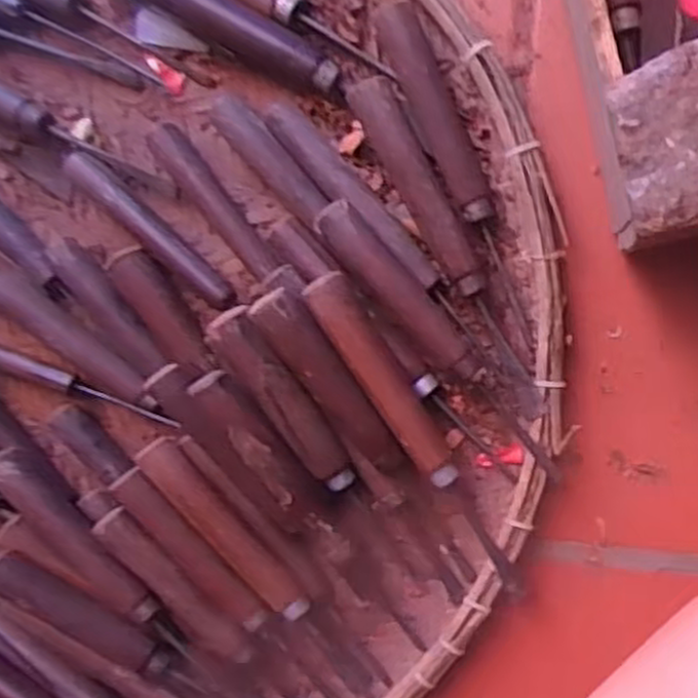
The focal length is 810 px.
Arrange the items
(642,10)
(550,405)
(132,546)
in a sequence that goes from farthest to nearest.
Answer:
(132,546)
(550,405)
(642,10)

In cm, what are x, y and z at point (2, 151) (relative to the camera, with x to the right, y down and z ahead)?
(-17.0, -9.7, 47.5)

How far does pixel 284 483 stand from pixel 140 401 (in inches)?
3.59

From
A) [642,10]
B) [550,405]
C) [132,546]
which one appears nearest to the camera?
[642,10]

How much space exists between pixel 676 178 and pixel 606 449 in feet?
0.592

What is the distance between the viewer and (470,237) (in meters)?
0.413

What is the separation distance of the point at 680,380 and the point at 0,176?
368 millimetres

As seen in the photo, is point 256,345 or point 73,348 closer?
point 256,345

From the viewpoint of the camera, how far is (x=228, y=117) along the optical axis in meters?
0.434

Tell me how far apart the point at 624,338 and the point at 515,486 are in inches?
3.83

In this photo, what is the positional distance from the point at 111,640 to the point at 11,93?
28.3cm

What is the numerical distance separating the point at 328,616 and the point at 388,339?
15.8cm

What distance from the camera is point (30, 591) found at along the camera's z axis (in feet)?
1.487

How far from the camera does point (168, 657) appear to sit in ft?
1.485

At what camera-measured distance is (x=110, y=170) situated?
0.458 meters

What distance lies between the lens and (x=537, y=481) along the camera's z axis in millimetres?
407

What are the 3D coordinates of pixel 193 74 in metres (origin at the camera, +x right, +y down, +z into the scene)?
(-0.073, -0.135, 0.452)

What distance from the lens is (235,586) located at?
1.441 feet

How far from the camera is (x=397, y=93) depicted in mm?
414

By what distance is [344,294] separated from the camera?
0.407m

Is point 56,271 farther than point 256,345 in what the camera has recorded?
Yes

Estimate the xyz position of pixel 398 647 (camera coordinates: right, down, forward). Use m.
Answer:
(0.028, 0.167, 0.444)

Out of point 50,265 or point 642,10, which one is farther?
point 50,265
